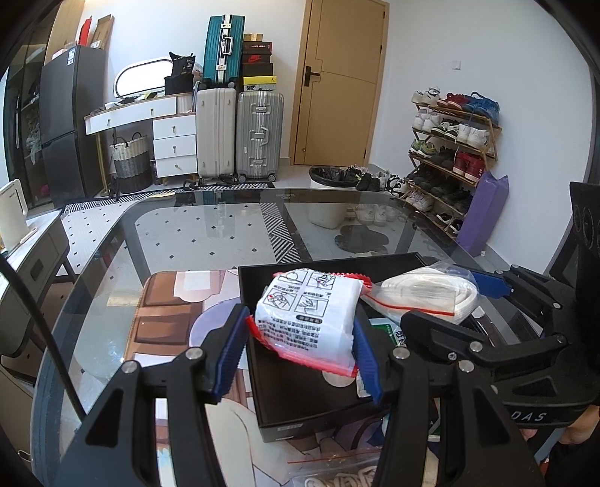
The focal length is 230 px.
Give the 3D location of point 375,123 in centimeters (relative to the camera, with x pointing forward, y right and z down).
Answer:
(220.0, 86.4, -140.0)

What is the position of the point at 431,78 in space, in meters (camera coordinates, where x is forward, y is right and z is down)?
(1.316, 1.138, -1.459)

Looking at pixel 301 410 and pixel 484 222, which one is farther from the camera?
pixel 484 222

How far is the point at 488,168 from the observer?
99.4 cm

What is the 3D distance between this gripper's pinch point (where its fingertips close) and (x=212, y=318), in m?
0.124

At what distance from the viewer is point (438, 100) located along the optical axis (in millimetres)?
1100

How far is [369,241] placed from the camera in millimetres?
384

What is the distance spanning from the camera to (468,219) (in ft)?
3.660

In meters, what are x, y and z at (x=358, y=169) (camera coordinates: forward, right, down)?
(2.038, 0.567, -0.747)

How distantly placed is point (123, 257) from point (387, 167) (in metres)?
2.414

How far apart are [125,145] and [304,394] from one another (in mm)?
1951

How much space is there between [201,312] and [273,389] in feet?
0.354

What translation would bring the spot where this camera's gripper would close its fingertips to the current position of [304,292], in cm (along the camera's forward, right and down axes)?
(-1.2, 0.3, -1.2)

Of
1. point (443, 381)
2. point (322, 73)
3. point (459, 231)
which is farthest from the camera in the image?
point (322, 73)

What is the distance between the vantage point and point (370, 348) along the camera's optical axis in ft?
0.270

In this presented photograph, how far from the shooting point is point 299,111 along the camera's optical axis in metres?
1.962

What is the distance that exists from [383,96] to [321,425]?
2708mm

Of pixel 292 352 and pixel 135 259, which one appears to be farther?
pixel 135 259

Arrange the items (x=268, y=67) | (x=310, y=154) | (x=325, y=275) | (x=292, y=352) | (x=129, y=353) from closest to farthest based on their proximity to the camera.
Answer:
(x=292, y=352) → (x=325, y=275) → (x=129, y=353) → (x=268, y=67) → (x=310, y=154)

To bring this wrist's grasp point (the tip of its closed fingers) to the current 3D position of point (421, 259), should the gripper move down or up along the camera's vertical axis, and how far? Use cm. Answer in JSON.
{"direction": "up", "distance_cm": 2.4}

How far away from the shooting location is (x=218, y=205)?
441 millimetres

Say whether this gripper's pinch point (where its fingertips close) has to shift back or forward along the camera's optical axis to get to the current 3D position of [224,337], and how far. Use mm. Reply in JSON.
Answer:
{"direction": "back", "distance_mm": 43}

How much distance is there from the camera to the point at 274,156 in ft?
5.617

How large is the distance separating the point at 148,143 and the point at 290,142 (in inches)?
53.45

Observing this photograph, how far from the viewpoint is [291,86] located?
178.3 cm

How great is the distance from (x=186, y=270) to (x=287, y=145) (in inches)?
85.25
